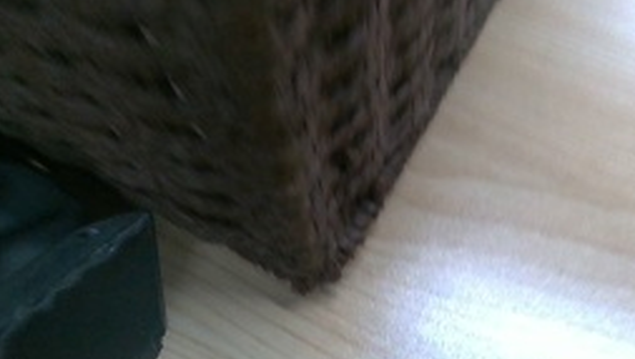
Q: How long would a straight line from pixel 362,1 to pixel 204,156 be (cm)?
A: Around 4.3cm.
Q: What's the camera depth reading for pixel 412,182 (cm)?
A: Around 16.5cm.
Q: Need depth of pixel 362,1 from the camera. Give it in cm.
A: Around 9.5cm.
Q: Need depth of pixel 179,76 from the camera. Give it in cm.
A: Around 9.0cm.
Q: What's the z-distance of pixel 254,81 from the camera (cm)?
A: Around 8.1cm.
